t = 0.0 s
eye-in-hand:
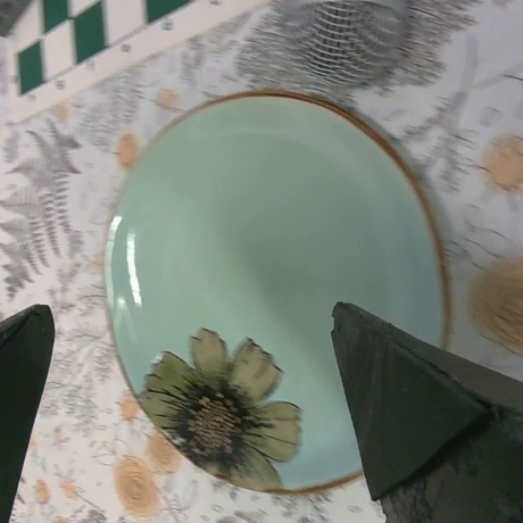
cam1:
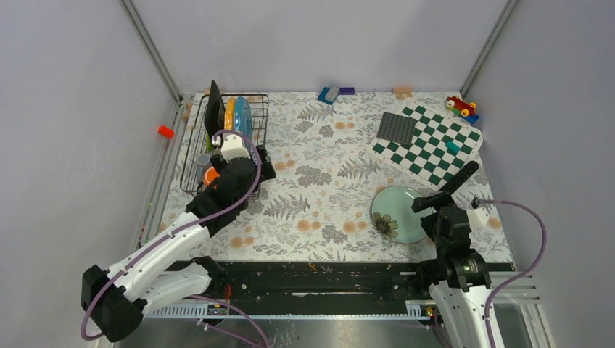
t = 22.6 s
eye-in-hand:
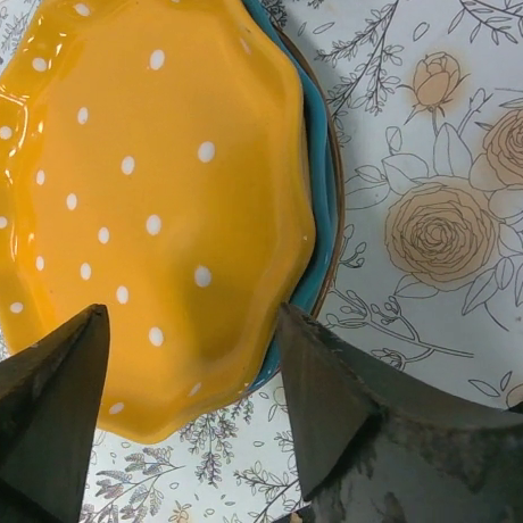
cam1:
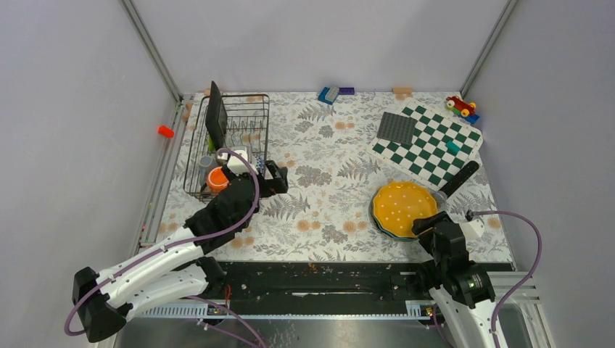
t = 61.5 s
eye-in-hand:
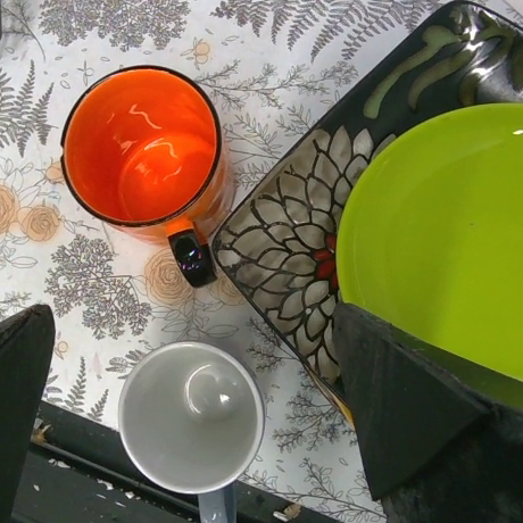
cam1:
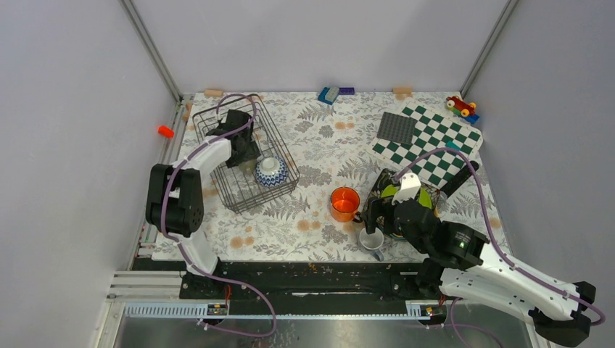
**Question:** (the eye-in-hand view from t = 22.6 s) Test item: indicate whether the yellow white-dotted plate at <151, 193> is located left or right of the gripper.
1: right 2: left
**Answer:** 2

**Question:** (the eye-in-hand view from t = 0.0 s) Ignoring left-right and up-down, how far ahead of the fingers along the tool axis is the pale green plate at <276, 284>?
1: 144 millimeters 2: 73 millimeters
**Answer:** 2

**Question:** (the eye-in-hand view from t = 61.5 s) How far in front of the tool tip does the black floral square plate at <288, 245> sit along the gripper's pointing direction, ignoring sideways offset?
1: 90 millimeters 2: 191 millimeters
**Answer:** 1

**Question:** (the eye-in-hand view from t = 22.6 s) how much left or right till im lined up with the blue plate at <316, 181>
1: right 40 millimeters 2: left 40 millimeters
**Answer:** 1

